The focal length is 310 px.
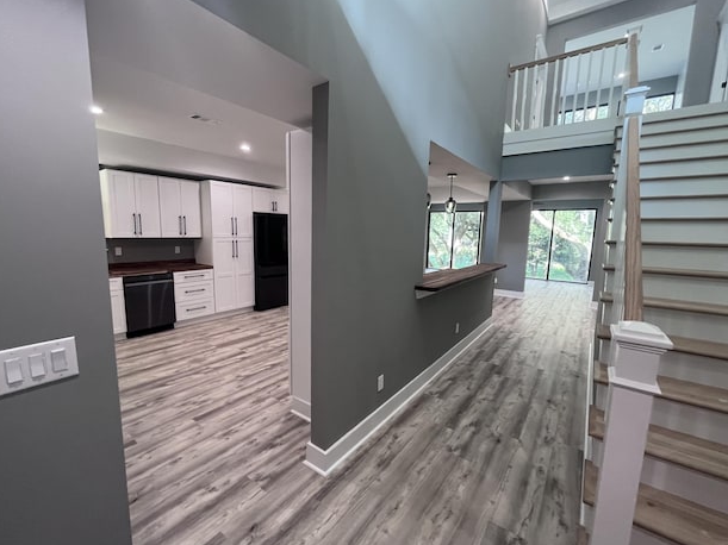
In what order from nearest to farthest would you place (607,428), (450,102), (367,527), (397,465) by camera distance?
1. (607,428)
2. (367,527)
3. (397,465)
4. (450,102)

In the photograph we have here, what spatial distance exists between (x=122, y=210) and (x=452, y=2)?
4.46 m

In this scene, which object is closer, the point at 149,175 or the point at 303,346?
the point at 303,346

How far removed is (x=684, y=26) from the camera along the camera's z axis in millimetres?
5851

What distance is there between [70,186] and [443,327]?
3110mm

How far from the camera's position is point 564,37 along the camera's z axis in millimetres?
6898

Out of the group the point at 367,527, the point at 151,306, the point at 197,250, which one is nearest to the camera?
the point at 367,527

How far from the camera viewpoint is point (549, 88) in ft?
23.5

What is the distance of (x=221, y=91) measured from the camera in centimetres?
159

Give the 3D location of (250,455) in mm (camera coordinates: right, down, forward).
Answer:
(-745, 1206, 2073)

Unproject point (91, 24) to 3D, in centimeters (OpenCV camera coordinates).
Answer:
(-97, -89, 112)

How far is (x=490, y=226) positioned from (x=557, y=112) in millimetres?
4753

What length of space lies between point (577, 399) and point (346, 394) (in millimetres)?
2297

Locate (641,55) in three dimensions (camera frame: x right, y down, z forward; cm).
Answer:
(603, -472, 672)

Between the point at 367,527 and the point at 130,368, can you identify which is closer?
the point at 367,527

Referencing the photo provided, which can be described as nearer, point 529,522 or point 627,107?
point 529,522

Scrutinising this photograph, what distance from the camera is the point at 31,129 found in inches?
32.7

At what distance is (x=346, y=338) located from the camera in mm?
1963

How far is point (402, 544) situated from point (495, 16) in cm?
516

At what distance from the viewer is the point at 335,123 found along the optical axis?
5.51 ft

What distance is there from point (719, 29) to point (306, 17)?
25.9 feet

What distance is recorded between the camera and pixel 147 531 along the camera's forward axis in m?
1.54

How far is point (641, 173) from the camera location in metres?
2.95
